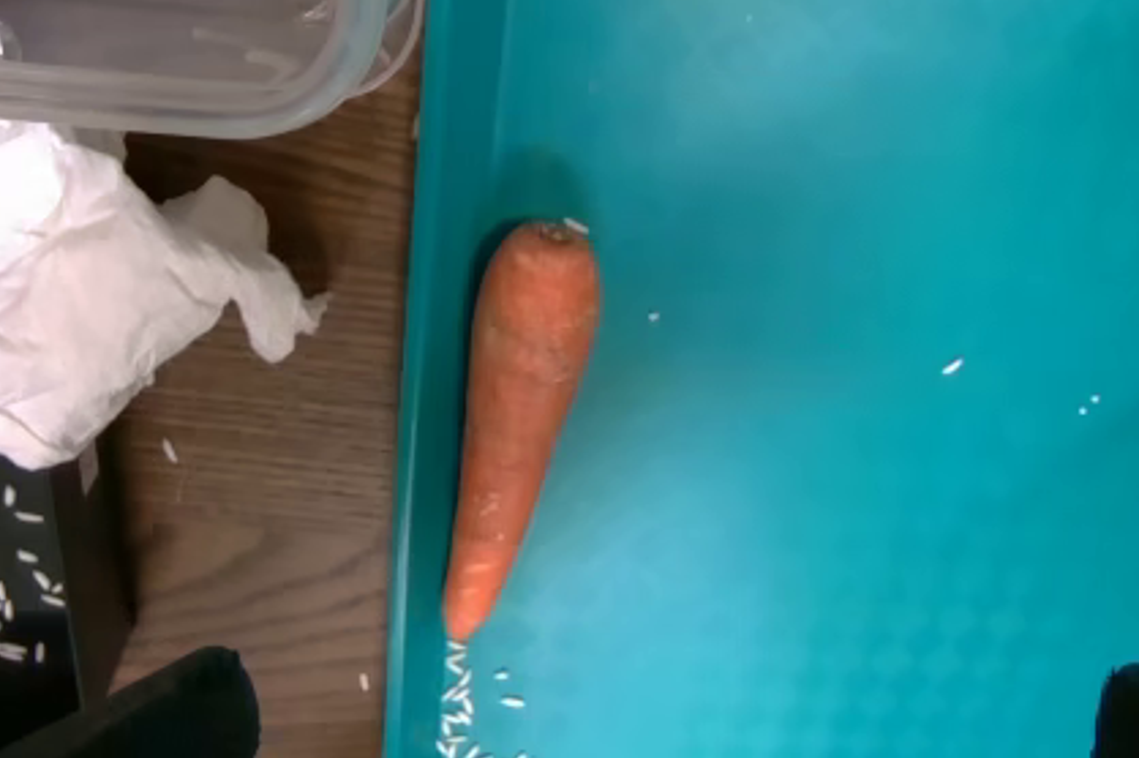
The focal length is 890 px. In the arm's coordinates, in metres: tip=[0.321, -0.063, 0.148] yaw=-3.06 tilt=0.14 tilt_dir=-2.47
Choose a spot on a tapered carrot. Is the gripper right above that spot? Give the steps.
Tapered carrot: at (540, 301)
Going straight down, the gripper lands at: (608, 298)
Offset right in the image ≈ -0.016 m
Offset up in the image ≈ 0.007 m
Image right, in the arm's axes = (cos(yaw), sin(yaw)) = (cos(-3.06), sin(-3.06)) = (-0.997, -0.082)
Image up, in the arm's axes = (-sin(yaw), cos(yaw)) = (0.082, -0.997)
Move = offset right × image right + offset up × image up = -0.016 × (-0.997, -0.082) + 0.007 × (0.082, -0.997) = (0.017, -0.006) m
Target = tip + move = (0.321, -0.063) + (0.017, -0.006) = (0.338, -0.069) m
Distance to move = √(0.017² + (-0.006)²) = 0.018 m
Lined up (within 0.02 m)? 0.018 < 0.02, so yes
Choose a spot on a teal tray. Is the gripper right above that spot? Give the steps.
Teal tray: at (987, 151)
Going straight down, the gripper lands at: (608, 298)
Offset right in the image ≈ 0.099 m
Offset up in the image ≈ 0.038 m
Image right, in the arm's axes = (cos(yaw), sin(yaw)) = (cos(-3.06), sin(-3.06)) = (-0.997, -0.082)
Image up, in the arm's axes = (-sin(yaw), cos(yaw)) = (0.082, -0.997)
Move = offset right × image right + offset up × image up = 0.099 × (-0.997, -0.082) + 0.038 × (0.082, -0.997) = (-0.096, -0.046) m
Target = tip + move = (0.321, -0.063) + (-0.096, -0.046) = (0.225, -0.109) m
Distance to move = √((-0.096)² + (-0.046)²) = 0.106 m
Lined up (within 0.02 m)? 0.106 ≥ 0.02, so no
